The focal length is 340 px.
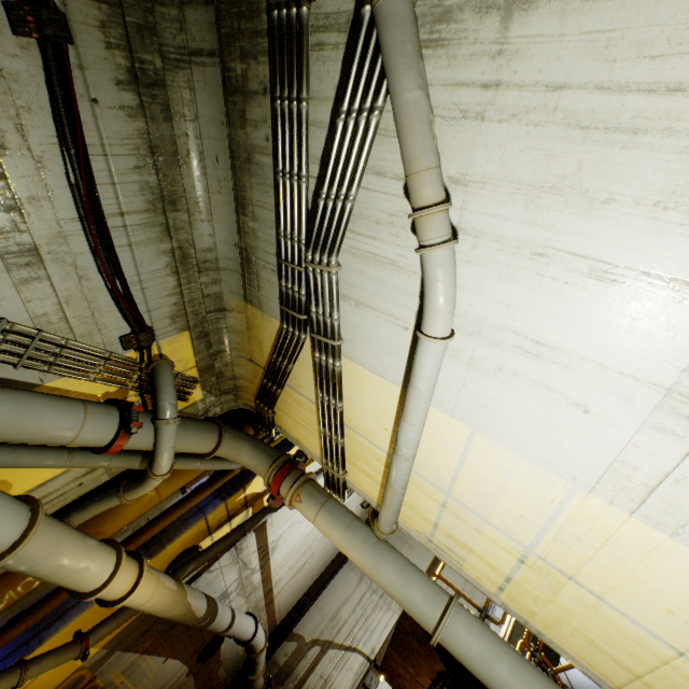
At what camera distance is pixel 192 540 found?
277 inches

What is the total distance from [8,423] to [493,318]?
4.32 meters

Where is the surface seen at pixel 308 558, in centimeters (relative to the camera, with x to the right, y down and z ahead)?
(-134, 794, 1280)

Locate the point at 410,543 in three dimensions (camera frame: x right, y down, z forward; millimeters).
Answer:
(3135, 9405, 16312)

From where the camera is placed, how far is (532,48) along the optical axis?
6.41ft

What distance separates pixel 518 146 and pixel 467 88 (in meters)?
0.51

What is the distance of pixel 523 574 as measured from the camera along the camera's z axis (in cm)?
355

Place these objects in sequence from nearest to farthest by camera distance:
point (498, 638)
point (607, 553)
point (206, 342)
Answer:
1. point (607, 553)
2. point (498, 638)
3. point (206, 342)

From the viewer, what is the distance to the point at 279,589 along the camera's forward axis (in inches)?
466

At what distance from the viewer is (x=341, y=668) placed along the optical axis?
491 inches

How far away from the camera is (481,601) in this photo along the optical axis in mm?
14531

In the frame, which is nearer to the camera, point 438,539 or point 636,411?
point 636,411

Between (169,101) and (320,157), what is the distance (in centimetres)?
191

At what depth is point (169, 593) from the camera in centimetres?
521

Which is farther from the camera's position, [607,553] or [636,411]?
[607,553]

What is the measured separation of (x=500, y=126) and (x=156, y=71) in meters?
3.45

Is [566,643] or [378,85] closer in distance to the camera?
[378,85]

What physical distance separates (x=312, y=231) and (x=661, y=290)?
2.69 metres

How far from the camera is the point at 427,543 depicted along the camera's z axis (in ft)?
14.5

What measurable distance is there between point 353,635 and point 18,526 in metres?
14.3

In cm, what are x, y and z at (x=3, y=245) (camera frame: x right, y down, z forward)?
(-311, -90, 315)

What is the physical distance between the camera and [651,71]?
5.59 ft

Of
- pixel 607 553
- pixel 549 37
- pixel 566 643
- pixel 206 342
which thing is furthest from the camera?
pixel 206 342
